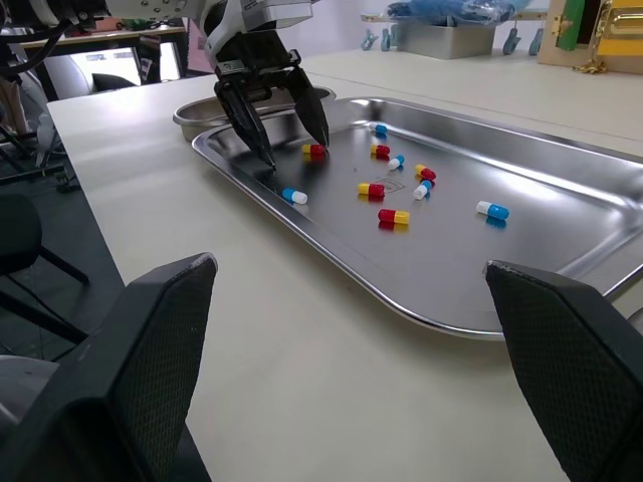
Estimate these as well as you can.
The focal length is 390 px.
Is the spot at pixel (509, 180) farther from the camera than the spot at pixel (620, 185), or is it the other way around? spot at pixel (509, 180)
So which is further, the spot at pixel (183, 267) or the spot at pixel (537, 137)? spot at pixel (537, 137)
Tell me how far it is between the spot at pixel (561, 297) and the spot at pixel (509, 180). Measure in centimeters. 22.9
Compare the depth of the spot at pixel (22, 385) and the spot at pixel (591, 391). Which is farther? spot at pixel (22, 385)
